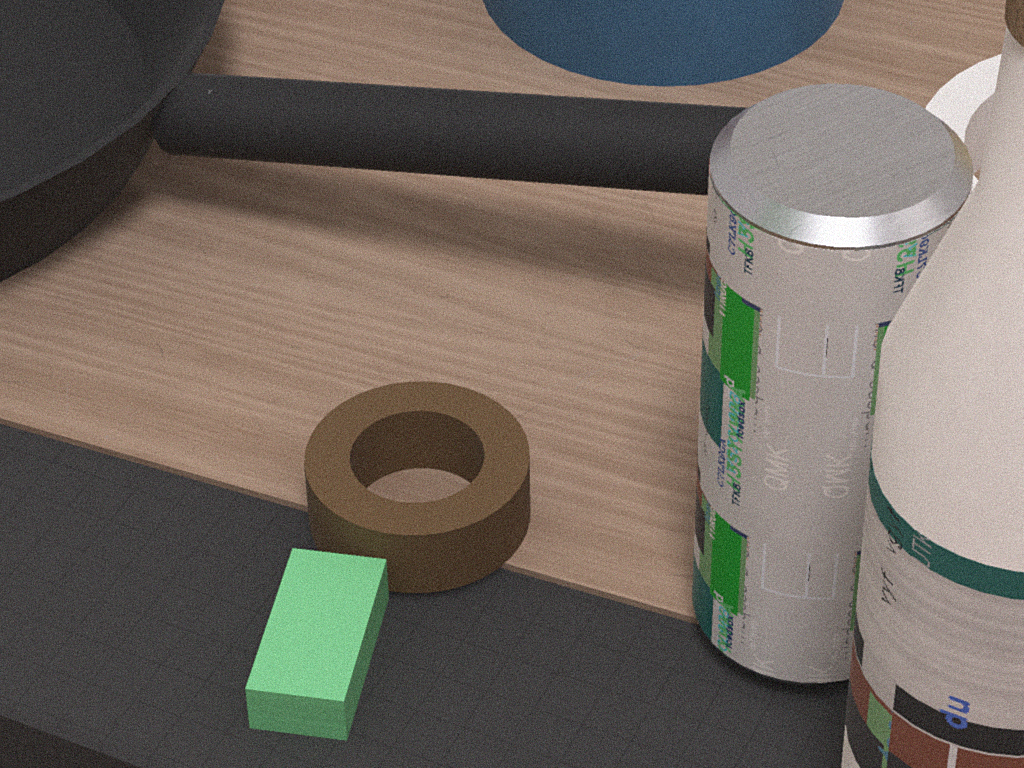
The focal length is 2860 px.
The distance from the camera to the block is 0.64 meters.
Of the two, the roll of tape near [414, 440] and the can, the one nearest the camera is the can.
The width of the roll of tape near [414, 440] is 0.05 meters.
